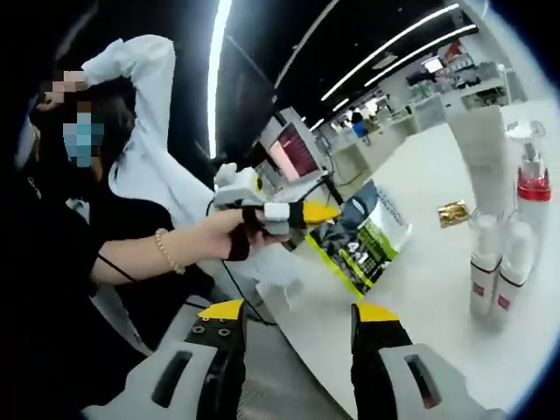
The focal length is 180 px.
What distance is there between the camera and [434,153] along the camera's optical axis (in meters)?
0.49

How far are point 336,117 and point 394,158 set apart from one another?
5115 millimetres

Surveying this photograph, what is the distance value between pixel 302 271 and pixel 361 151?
302.3cm

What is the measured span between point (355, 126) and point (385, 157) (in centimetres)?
77.6

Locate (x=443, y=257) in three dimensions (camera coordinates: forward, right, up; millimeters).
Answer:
(198, 222, -57)

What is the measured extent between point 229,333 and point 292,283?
38.1 centimetres

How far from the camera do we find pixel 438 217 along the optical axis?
267 millimetres

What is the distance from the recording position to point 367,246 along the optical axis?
0.775 feet

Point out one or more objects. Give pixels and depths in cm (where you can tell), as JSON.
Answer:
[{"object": "flat pouch", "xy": [360, 238], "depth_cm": 23.9}, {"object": "tube", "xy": [483, 157]}]

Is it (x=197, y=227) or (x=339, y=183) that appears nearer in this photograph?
(x=197, y=227)

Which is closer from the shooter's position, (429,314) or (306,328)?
(429,314)

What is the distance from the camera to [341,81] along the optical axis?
4.19 metres

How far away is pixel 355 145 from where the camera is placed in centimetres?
309.4

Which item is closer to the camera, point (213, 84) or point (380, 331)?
point (380, 331)

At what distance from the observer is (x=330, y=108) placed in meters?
4.88

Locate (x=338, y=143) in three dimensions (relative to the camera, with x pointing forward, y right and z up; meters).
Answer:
(3.438, 0.955, 1.510)

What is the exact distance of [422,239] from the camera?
0.26 metres

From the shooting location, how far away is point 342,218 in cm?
24.9
